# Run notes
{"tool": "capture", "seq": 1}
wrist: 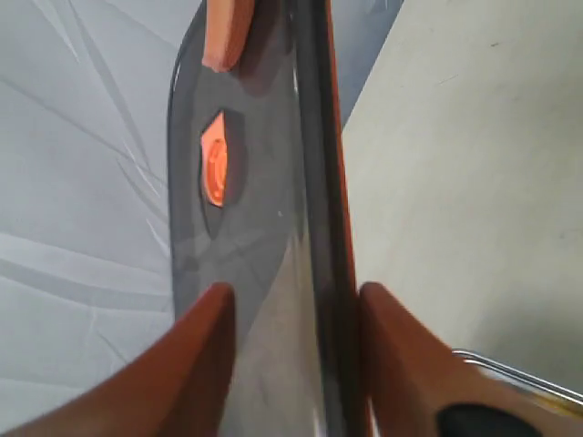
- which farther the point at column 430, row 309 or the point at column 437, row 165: the point at column 437, row 165
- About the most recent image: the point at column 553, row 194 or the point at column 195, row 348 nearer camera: the point at column 195, row 348
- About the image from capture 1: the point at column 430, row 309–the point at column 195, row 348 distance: 367 mm
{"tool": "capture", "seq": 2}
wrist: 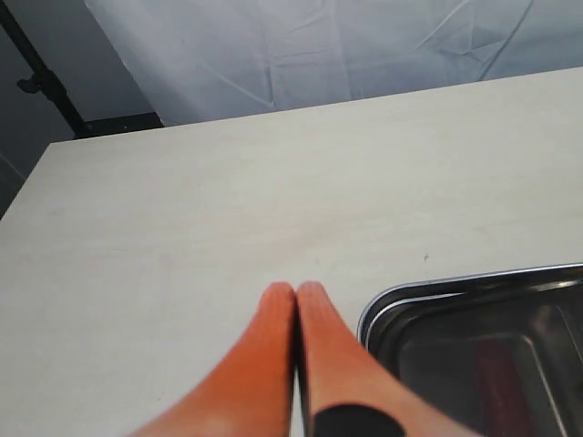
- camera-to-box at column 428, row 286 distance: 303 mm
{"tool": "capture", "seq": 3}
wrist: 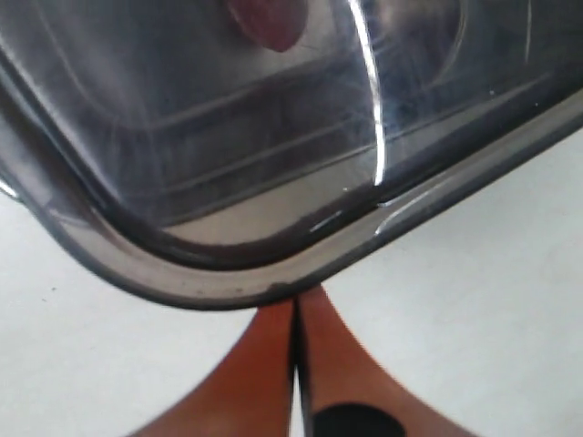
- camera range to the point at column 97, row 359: 181 mm
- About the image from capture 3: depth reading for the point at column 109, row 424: 190 mm
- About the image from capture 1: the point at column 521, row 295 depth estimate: 358 mm
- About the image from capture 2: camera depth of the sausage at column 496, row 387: 304 mm
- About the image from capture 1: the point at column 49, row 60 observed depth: 454 mm
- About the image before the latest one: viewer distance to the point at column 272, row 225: 462 mm
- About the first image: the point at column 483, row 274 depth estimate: 390 mm
